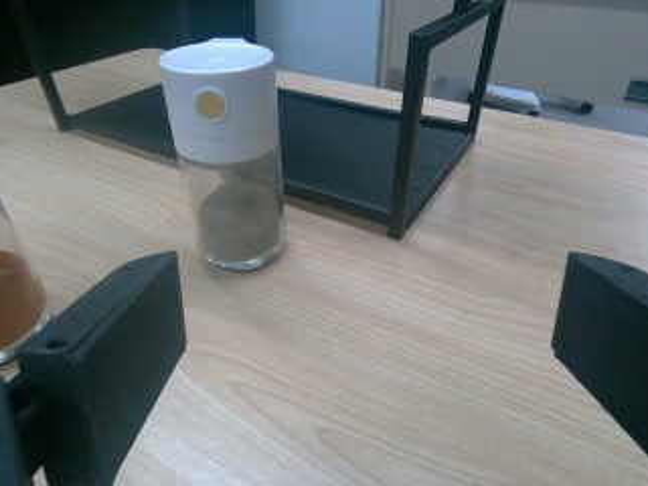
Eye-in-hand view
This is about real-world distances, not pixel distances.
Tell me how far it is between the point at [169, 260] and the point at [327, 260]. 220 millimetres
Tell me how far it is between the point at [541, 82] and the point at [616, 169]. 1186 millimetres
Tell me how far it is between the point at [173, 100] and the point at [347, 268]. 148 millimetres
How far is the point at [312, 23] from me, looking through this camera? 1821 millimetres
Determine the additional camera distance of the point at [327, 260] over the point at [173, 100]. 78 millimetres
